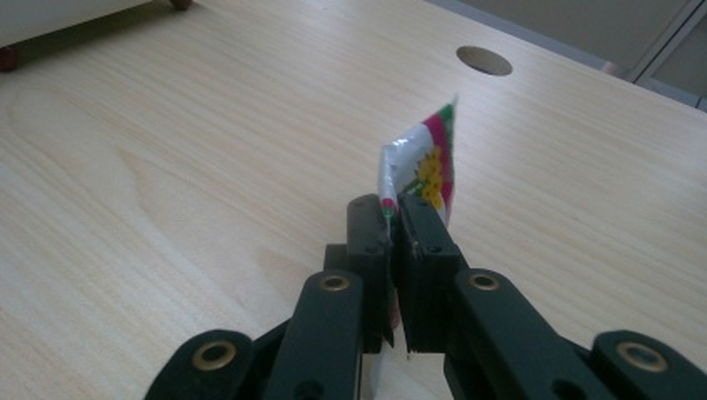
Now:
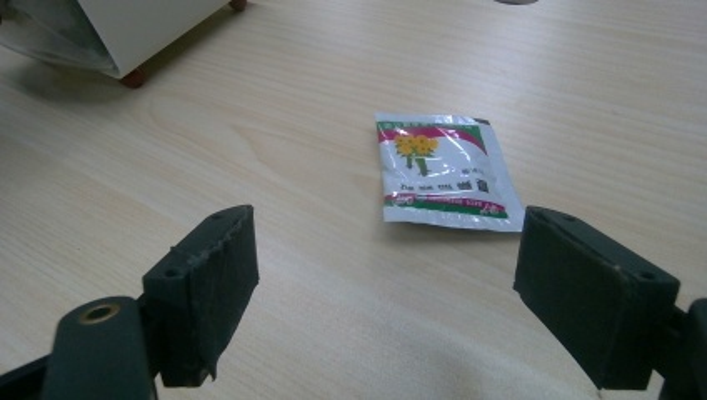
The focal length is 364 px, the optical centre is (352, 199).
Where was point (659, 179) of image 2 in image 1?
[618, 310]
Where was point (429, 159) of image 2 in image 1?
hidden
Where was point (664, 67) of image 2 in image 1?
[623, 174]
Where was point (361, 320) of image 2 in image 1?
out of view
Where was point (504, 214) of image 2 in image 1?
hidden
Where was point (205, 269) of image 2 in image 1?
on the gripper
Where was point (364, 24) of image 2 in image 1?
[322, 58]
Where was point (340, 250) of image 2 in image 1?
hidden
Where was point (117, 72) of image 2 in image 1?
out of view
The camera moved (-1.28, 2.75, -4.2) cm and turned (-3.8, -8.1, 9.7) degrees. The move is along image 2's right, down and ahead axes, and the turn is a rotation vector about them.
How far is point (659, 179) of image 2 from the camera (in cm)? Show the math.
In image 1: (618, 310)
Lens distortion: small
With the camera's turn undone = (618, 310) rotated by (3.8, 8.1, -9.7) degrees = (717, 241)
Disparity in y = 241 − 179 = 62 px
Pixels from centre = 241 − 199 = 42 px
Depth = (focal length × move down − pixels from centre × move ahead) ÷ disparity = (364 × 2.75 − 42 × (-4.2)) ÷ 62 = (1001 − (-176.4)) ÷ 62 = 1177.4 ÷ 62 = 19.0 cm
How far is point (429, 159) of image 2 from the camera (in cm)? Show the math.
In image 1: hidden, so can't triangulate
Depth ≈ 18.7 cm
